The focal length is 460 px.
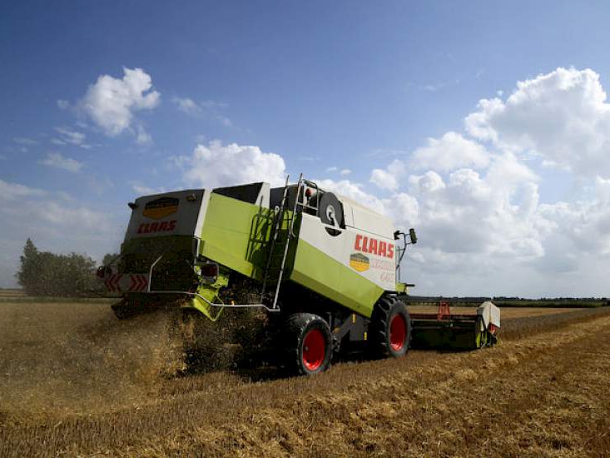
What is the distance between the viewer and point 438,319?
39.3 ft

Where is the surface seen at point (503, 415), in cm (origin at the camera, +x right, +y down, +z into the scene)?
(226, 212, 512)

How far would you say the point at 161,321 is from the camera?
6273mm

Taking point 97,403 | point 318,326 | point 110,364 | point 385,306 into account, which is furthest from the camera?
point 385,306

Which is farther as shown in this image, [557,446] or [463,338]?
[463,338]

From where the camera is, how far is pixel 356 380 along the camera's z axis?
6.66m

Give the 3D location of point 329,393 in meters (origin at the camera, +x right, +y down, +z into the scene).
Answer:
(0.32, 2.06, 5.78)

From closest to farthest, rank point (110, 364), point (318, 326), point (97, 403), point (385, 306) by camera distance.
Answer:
point (97, 403)
point (110, 364)
point (318, 326)
point (385, 306)

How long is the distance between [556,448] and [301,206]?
4828mm

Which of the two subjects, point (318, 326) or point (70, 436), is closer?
point (70, 436)

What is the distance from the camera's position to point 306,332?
705cm

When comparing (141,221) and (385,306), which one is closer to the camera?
(141,221)

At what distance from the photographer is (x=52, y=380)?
18.7 feet

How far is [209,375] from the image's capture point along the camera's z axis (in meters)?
6.88

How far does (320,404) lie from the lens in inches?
208

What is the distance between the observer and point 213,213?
21.3ft

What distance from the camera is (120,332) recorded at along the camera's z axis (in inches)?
253

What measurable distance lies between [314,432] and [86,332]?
415 centimetres

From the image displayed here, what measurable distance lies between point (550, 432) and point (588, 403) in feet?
5.03

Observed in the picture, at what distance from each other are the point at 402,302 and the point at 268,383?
4.84 m

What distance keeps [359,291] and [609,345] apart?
305 inches

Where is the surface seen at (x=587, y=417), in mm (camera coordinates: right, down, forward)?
(3197, 2140, 5025)

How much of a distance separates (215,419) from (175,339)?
1.94 metres
